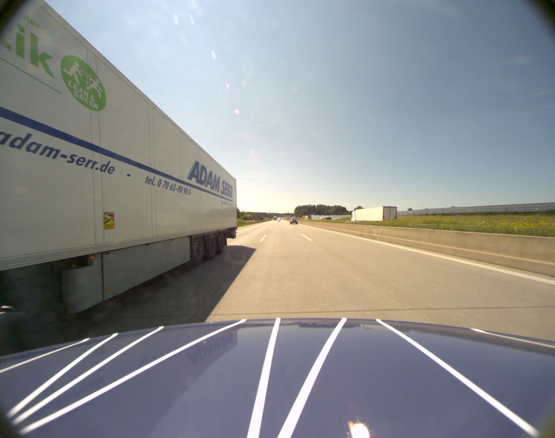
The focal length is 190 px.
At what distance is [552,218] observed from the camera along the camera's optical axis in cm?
2951

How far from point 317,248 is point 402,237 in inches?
175

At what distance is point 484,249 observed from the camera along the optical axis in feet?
20.1

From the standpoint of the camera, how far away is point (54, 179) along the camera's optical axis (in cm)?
222

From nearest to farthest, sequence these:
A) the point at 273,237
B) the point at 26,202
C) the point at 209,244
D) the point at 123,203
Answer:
the point at 26,202
the point at 123,203
the point at 209,244
the point at 273,237

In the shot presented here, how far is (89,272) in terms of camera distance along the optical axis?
3.01 meters

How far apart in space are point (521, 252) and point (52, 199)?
31.6ft

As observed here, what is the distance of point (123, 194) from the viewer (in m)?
3.19

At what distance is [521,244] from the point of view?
5219mm

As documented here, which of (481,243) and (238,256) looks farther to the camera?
(238,256)

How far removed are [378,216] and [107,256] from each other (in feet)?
140

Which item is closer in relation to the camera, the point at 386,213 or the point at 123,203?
the point at 123,203

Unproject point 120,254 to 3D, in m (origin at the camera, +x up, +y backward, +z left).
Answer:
(-0.54, -3.17, 2.57)

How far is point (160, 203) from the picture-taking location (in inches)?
167

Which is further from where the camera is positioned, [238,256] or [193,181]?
[238,256]

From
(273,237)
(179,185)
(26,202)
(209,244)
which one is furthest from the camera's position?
(273,237)

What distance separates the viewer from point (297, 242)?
13.3 m

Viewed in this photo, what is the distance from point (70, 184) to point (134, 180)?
110 cm

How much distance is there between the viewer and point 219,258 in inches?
335

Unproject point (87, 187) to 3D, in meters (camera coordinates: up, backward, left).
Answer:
(0.45, -2.62, 2.56)

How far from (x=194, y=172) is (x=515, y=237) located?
9.79 metres

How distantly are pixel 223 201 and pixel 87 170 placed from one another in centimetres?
652

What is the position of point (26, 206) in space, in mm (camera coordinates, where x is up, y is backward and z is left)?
(150, -1974, 2551)
